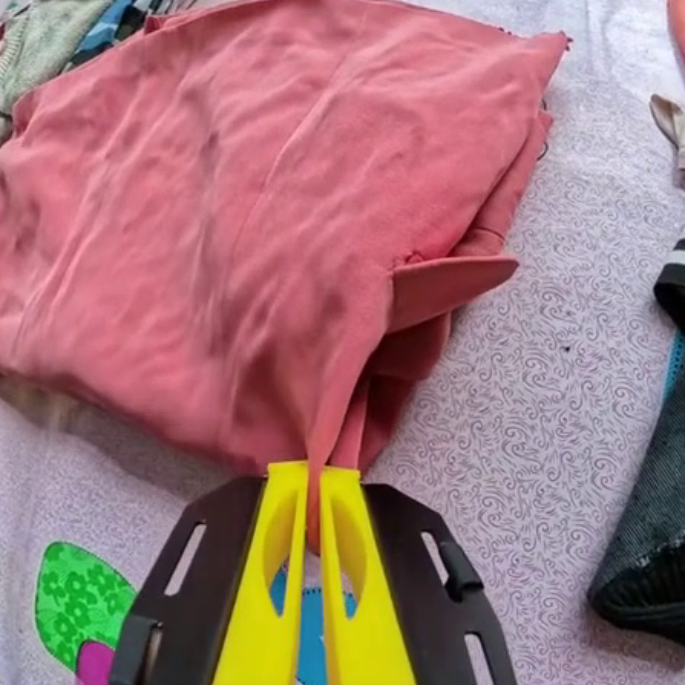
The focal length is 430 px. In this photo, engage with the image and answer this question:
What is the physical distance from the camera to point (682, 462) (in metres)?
0.19

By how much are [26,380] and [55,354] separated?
0.08 m

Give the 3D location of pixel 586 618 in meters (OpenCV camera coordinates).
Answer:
(0.156, 0.156, 0.204)

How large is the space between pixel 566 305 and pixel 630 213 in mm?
91

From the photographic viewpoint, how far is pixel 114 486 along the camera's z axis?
334 millimetres

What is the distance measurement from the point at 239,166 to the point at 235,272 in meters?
0.09

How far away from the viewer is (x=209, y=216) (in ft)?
0.96

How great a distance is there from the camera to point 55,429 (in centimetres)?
38.8

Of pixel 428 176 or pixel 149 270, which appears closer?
pixel 428 176

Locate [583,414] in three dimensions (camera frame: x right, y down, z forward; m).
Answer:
(0.149, 0.037, 0.242)

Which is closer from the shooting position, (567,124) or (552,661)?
(552,661)

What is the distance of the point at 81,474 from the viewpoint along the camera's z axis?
35.5cm

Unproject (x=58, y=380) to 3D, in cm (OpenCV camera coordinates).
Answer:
(-24.9, 2.1, 33.1)

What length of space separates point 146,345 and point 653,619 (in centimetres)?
38.0

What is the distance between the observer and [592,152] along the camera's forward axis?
29.1 centimetres

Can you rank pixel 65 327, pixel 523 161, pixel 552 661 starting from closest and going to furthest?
pixel 552 661 → pixel 523 161 → pixel 65 327

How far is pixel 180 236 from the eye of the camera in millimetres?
338

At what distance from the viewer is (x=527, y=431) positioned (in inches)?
9.87

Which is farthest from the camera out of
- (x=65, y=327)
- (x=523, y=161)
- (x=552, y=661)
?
(x=65, y=327)

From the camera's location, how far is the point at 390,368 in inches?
9.81

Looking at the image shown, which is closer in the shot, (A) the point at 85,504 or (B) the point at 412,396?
(B) the point at 412,396

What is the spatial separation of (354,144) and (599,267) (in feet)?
0.57

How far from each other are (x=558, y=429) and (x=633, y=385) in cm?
5.8
